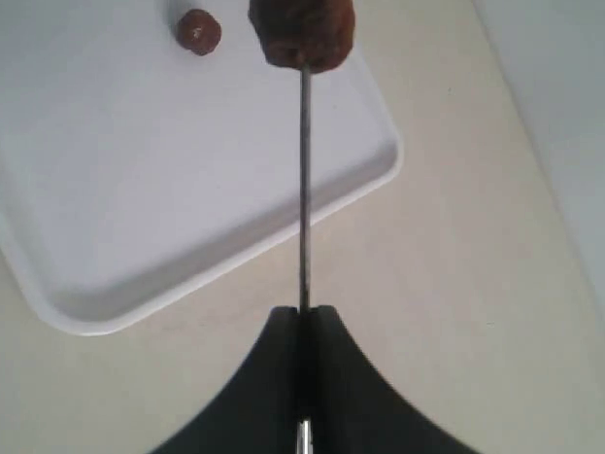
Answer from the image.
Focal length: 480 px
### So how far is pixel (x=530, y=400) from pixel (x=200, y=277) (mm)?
Pixel (x=530, y=400) and pixel (x=200, y=277) are 296 millimetres apart.

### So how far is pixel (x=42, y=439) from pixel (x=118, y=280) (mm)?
Pixel (x=42, y=439) and pixel (x=118, y=280) are 71 millimetres apart.

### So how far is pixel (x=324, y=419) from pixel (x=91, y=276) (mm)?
Pixel (x=324, y=419) and pixel (x=91, y=276) are 178 millimetres apart.

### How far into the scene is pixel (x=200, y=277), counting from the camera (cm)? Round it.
The depth of pixel (x=200, y=277) is 24 centimetres.

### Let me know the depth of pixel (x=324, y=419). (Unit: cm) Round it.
Relative to the camera, pixel (x=324, y=419) sits at a depth of 7 centimetres.

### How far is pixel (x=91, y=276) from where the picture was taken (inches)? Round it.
Pixel (x=91, y=276) appears at a camera distance of 9 inches.

